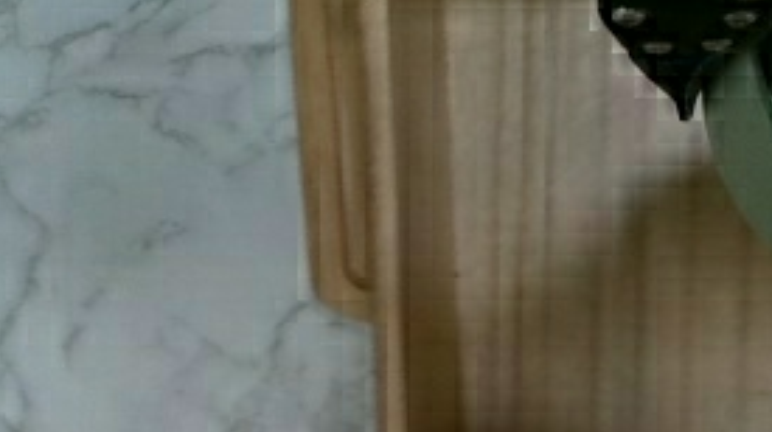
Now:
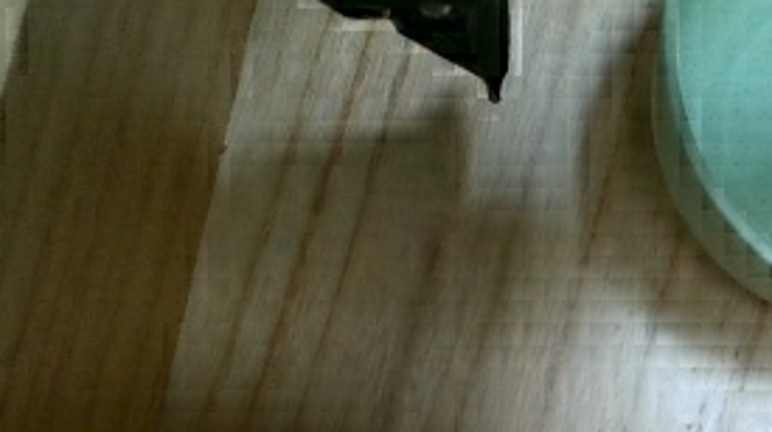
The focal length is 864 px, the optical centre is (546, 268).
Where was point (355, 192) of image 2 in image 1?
[541, 281]
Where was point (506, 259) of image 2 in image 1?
[642, 302]
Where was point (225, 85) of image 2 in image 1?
[452, 237]
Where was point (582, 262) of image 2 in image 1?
[690, 293]
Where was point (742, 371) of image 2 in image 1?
out of view
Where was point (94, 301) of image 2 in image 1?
[433, 388]
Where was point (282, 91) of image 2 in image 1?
[482, 230]
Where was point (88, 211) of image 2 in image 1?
[424, 344]
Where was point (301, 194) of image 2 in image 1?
[510, 291]
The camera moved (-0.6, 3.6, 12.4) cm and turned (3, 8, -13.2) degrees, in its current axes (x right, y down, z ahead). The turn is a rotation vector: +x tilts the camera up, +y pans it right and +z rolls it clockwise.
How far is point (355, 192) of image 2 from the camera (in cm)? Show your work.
Match in image 1: (541, 281)
Lens distortion: small
With the camera's turn undone = (541, 281) rotated by (-3, -8, 13.2) degrees = (412, 311)
Shift in y = 311 - 192 = 119 px
Pixels from centre = 311 - 268 = 43 px
Depth = (focal length * move down - pixels from centre * move ahead) / shift = (864 * 3.6 - 43 * 12.4) / 119 = (3110.4 - 533.2) / 119 = 2577.2 / 119 = 21.7 cm
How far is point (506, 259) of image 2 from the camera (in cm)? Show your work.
Match in image 1: (642, 302)
Lens distortion: small
With the camera's turn undone = (642, 302) rotated by (-3, -8, 13.2) degrees = (507, 354)
Shift in y = 354 - 259 = 95 px
Pixels from centre = 354 - 268 = 86 px
Depth = (focal length * move down - pixels from centre * move ahead) / shift = (864 * 3.6 - 86 * 12.4) / 95 = (3110.4 - 1066.4) / 95 = 2044 / 95 = 21.5 cm
